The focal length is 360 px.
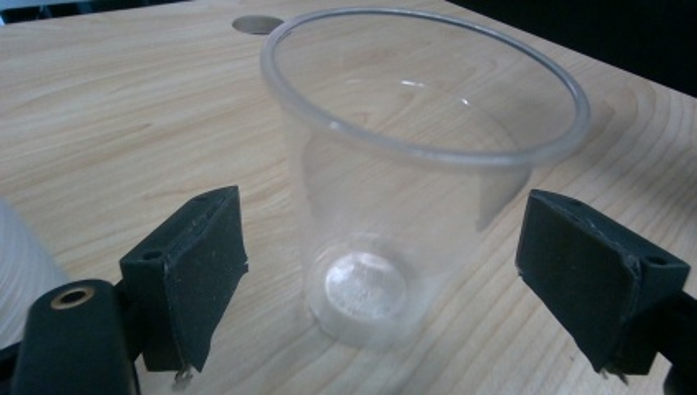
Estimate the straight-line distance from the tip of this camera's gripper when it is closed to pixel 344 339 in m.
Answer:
0.047

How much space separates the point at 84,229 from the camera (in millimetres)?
150

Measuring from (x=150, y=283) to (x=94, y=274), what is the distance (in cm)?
10.0

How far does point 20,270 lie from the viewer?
0.434ft

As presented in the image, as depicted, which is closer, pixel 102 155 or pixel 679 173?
pixel 102 155

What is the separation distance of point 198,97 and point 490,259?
0.658 feet

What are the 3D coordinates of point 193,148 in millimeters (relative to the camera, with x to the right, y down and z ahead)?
(-85, -27, 195)

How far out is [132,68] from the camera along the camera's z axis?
25.2 centimetres

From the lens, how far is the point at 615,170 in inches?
8.71

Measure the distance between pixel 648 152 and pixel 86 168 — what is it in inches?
13.39

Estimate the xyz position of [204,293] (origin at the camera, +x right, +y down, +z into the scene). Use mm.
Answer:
(-30, 20, 75)

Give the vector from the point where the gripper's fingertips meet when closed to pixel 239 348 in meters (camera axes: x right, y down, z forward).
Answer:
(-0.047, 0.044, 0.009)

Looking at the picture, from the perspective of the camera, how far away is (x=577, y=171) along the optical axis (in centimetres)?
21.5

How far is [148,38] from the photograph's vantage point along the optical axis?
28.9 centimetres

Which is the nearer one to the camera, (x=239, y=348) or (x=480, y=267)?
(x=239, y=348)

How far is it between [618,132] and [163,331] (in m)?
0.306

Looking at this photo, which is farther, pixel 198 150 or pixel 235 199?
pixel 198 150

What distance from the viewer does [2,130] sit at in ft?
0.623

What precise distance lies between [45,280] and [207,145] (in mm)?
99

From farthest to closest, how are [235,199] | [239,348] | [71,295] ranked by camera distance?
[239,348]
[235,199]
[71,295]

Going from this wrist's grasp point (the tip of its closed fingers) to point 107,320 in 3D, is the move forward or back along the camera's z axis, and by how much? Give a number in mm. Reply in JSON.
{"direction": "back", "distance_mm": 61}

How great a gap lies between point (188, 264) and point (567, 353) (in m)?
0.138

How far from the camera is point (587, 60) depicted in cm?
35.6

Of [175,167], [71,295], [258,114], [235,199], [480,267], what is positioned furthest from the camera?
[258,114]

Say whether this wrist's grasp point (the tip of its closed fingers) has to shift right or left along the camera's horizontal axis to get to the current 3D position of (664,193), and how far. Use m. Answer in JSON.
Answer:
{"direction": "right", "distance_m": 0.177}

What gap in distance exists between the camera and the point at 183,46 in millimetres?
284

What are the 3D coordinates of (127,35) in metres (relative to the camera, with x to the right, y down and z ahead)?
(-0.180, -0.132, 0.288)
